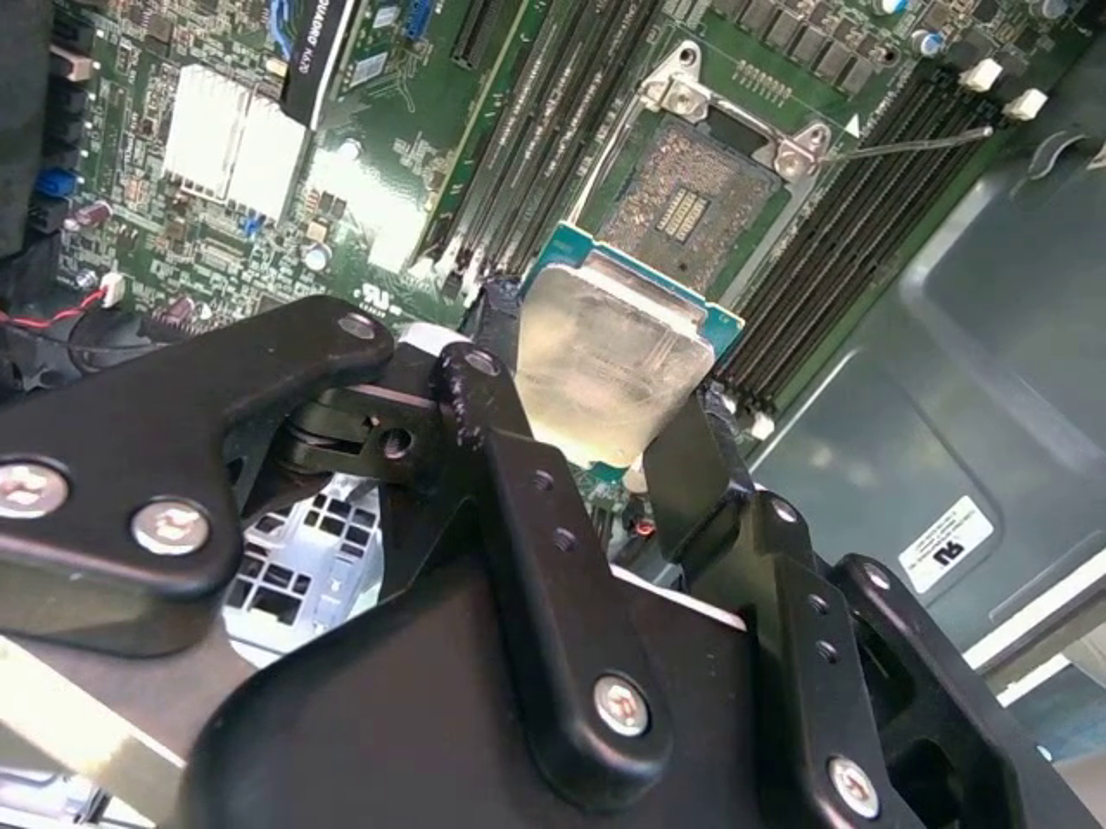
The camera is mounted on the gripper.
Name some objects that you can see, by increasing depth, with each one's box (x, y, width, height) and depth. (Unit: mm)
1. silver metal heatsink: [162, 64, 144, 155]; 243 mm
2. green motherboard: [59, 0, 1031, 330]; 250 mm
3. metal CPU socket: [600, 117, 181, 177]; 257 mm
4. black RAM slot: [717, 64, 282, 337]; 262 mm

